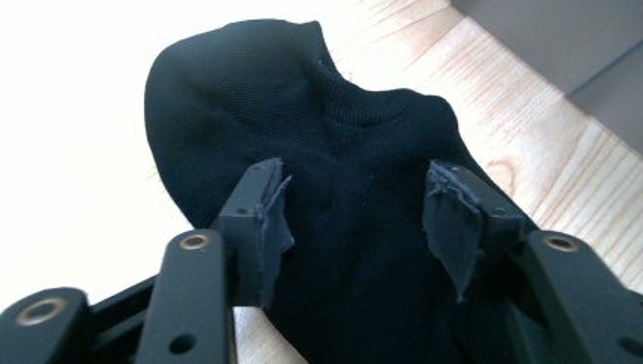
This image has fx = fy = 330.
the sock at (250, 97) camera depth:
11.7 centimeters
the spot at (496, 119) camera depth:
12.1 centimeters
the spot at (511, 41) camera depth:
12.5 centimeters
